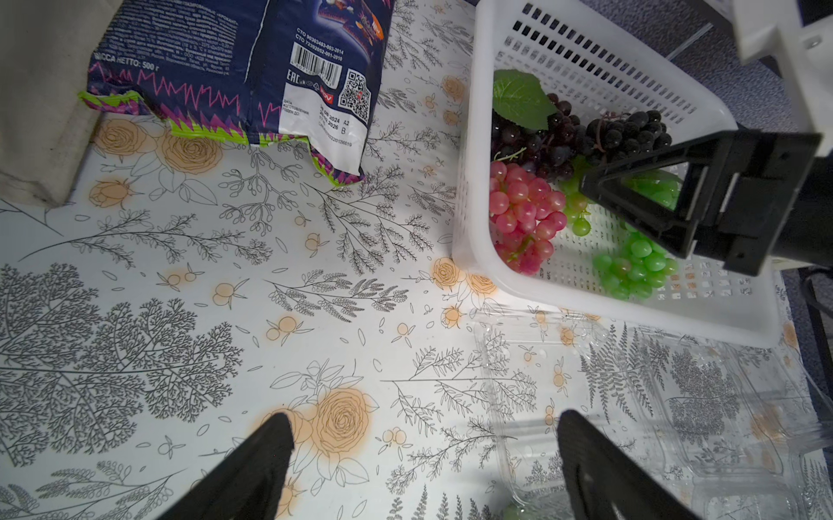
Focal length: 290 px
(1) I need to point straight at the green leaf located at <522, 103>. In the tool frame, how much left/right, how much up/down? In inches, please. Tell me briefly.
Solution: Move 3.7 inches to the right and 3.4 inches up.
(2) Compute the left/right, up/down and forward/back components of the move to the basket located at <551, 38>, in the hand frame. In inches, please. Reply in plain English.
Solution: About 5.0 inches to the right, 5.4 inches up and 11.0 inches forward.
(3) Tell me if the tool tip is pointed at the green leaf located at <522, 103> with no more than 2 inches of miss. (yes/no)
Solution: no
